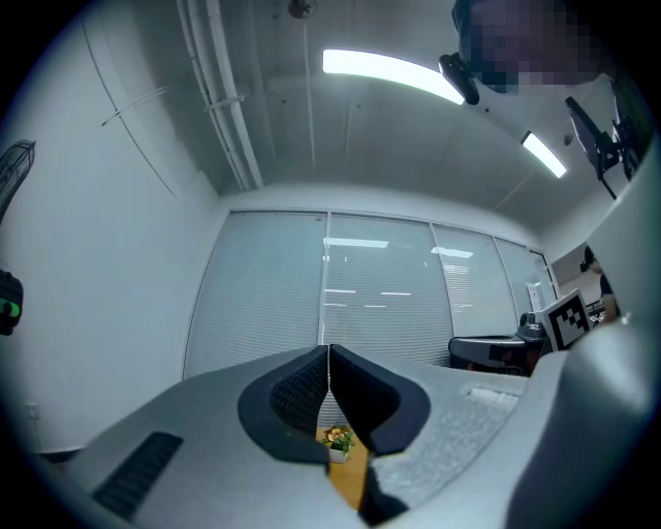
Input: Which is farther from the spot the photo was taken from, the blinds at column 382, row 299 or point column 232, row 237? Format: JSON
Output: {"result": "point column 232, row 237"}
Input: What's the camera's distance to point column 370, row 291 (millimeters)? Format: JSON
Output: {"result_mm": 1222}
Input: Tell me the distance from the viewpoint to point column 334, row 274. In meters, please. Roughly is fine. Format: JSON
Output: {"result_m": 1.28}
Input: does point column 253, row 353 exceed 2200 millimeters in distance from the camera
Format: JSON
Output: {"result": false}
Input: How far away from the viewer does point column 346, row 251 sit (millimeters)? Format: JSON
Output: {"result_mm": 1382}
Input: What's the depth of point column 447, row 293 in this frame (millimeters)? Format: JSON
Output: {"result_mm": 1212}
